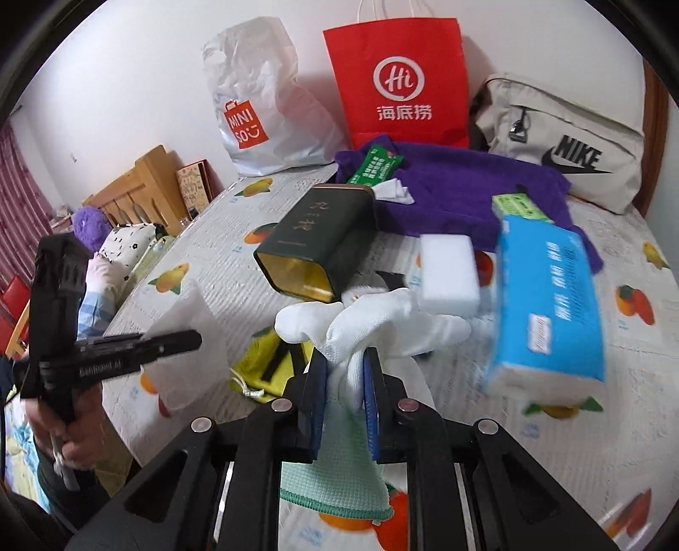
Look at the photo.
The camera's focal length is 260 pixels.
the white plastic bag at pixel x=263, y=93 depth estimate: 33 cm
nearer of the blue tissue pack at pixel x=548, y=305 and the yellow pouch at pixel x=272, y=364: the blue tissue pack
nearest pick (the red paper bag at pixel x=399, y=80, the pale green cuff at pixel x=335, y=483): the pale green cuff
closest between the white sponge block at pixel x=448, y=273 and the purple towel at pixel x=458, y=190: the white sponge block
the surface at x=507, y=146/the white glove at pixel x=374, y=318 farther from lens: the surface at x=507, y=146
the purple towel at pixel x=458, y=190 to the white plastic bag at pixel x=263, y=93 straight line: 35 cm
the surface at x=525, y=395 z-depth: 15 cm
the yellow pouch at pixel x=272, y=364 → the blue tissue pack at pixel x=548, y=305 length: 21 cm
